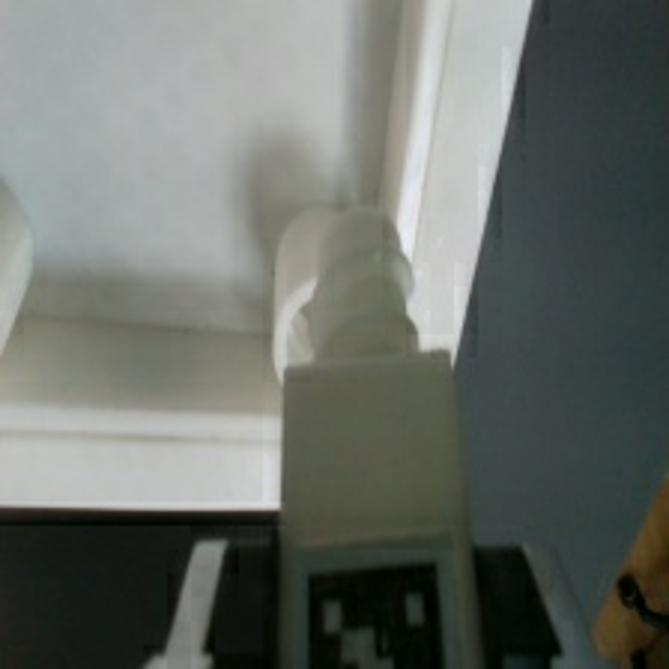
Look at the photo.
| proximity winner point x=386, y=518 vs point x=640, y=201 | point x=386, y=518 |
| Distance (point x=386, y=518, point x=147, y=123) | 11.4 cm |
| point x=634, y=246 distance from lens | 19.1 cm |
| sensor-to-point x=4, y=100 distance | 14.2 cm |
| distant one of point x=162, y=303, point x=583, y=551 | point x=583, y=551 |
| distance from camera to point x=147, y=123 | 14.9 cm |
